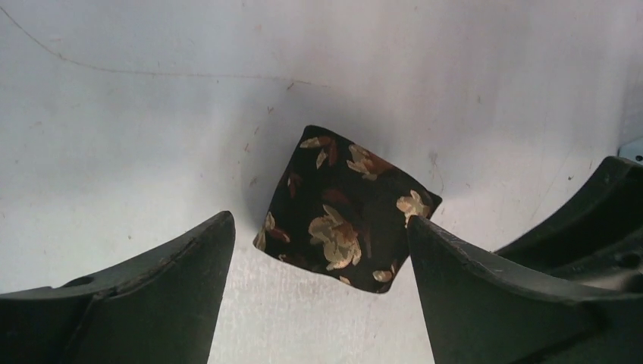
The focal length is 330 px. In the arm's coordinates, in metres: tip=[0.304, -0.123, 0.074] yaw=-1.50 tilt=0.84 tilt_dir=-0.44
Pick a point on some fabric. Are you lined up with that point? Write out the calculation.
Fabric: pixel (346, 200)
Where the gripper would land, going straight down: (296, 209)
Error right in the picture ≈ 0.023 m
Error up in the picture ≈ 0.005 m
Picture right, in the arm's axes = (cos(yaw), sin(yaw)) = (cos(-1.50), sin(-1.50)) = (0.071, -0.997)
Picture up, in the arm's axes = (-sin(yaw), cos(yaw)) = (0.997, 0.071)
Move = error right * picture right + error up * picture up = 0.023 * (0.071, -0.997) + 0.005 * (0.997, 0.071) = (0.007, -0.023) m
New position = tip + move = (0.304, -0.123) + (0.007, -0.023) = (0.311, -0.146) m
Distance to move = sqrt(0.007^2 + (-0.023)^2) = 0.024 m
Lined up (within 0.02 m)? 0.024 >= 0.02, so no
